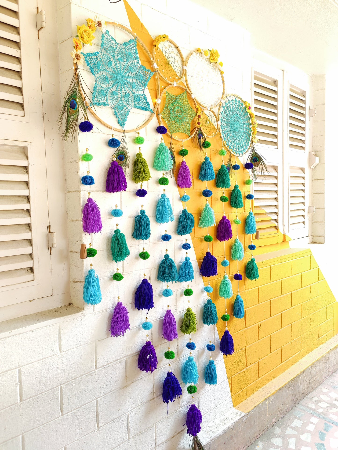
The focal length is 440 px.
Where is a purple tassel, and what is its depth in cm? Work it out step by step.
Pixel: (91, 217)
Edge pixels: (89, 197), (92, 232)
Size in the image = sqrt((92 - 89)^2 + (232 - 197)^2) = 35 px
Physical size: about 10.7 cm
Depth = focal length * physical size / size in the image = 440 * 10.7 / 35 = 134.5 cm
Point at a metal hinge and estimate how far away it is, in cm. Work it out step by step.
Pixel: (51, 240)
Edge pixels: (49, 225), (51, 253)
Size in the image = sqrt((51 - 49)^2 + (253 - 225)^2) = 28 px
Physical size: about 8.9 cm
Depth = focal length * physical size / size in the image = 440 * 8.9 / 28 = 139.9 cm
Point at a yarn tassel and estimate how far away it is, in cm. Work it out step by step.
Pixel: (92, 288)
Edge pixels: (91, 264), (92, 304)
Size in the image = sqrt((92 - 91)^2 + (304 - 264)^2) = 40 px
Physical size: about 12.1 cm
Depth = focal length * physical size / size in the image = 440 * 12.1 / 40 = 133.1 cm
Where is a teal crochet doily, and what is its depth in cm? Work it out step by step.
Pixel: (235, 125)
Edge pixels: (230, 96), (239, 155)
Size in the image = sqrt((239 - 230)^2 + (155 - 96)^2) = 60 px
Physical size: about 25.2 cm
Depth = focal length * physical size / size in the image = 440 * 25.2 / 60 = 184.8 cm
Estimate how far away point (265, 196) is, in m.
2.218
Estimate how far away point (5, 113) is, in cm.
126.6
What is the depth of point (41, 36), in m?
1.337
